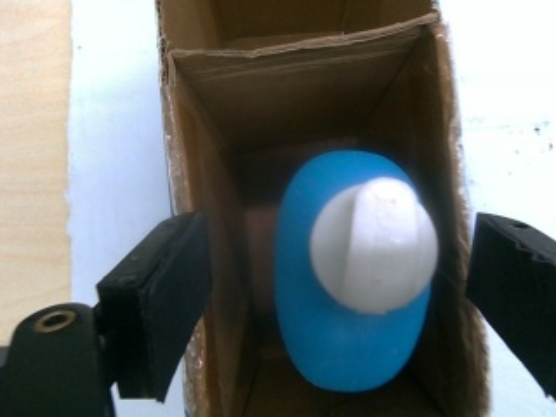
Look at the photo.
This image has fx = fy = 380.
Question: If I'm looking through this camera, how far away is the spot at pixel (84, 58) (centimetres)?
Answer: The camera is 31.9 centimetres from the spot at pixel (84, 58).

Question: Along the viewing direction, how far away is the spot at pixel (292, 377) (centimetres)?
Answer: It's about 22.4 centimetres away.

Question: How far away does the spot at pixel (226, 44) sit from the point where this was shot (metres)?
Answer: Maybe 0.296 metres.

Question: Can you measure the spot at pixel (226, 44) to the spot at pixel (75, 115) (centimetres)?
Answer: Approximately 13.7 centimetres.

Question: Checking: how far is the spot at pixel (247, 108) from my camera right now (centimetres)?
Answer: Looks like 18.6 centimetres.

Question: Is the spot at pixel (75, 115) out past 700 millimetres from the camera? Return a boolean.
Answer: False

